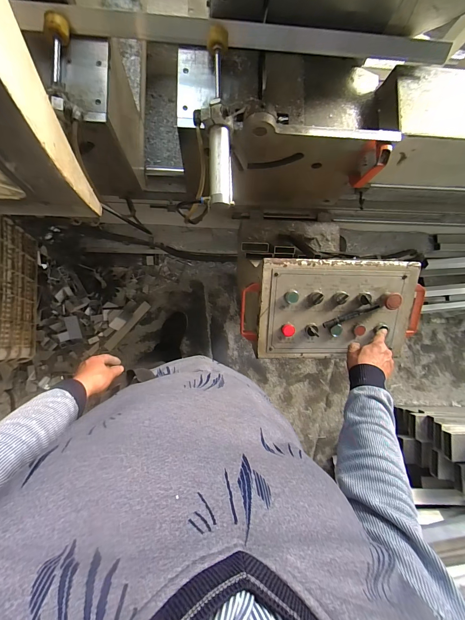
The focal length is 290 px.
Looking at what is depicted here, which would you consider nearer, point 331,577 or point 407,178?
point 331,577

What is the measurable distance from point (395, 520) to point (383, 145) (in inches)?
25.43

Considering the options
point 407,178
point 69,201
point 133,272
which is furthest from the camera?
point 133,272

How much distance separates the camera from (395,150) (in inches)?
26.70

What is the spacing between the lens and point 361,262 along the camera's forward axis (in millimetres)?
630

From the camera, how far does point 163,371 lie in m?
0.473

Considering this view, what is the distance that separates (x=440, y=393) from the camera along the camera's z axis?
1.465 metres

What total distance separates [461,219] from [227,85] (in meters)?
1.114

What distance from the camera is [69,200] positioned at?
44.2cm

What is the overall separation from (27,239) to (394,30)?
3.773 feet

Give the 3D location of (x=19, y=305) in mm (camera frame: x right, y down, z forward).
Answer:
(-690, -15, 954)

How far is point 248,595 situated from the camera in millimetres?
144

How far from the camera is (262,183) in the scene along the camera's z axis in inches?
35.65

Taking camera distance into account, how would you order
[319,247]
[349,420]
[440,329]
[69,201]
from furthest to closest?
[440,329] → [319,247] → [349,420] → [69,201]

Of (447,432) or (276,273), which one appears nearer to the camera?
(276,273)

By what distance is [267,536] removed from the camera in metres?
0.181

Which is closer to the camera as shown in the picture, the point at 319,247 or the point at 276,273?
the point at 276,273

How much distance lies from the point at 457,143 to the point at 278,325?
1.829 ft

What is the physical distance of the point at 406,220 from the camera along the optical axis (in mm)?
1105

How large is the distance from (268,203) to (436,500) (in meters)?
1.261

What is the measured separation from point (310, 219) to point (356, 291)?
1.465 feet

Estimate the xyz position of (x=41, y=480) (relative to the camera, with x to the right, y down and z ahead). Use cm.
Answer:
(-13.1, 11.7, 20.2)

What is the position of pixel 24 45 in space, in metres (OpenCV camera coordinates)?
(-0.210, -0.267, 0.297)
